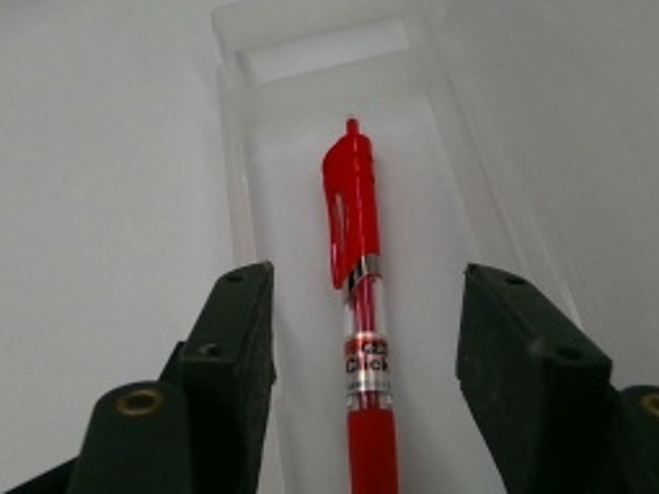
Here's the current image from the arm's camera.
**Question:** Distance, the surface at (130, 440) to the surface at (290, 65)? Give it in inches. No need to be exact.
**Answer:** 7 in

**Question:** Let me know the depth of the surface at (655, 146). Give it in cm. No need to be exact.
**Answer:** 18 cm

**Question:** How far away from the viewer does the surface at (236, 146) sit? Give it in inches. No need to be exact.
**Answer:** 8 in

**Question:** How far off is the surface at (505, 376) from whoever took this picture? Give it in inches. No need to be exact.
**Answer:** 3 in

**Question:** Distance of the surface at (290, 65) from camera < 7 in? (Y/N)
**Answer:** N

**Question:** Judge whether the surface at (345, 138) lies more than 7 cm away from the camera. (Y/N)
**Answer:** Y

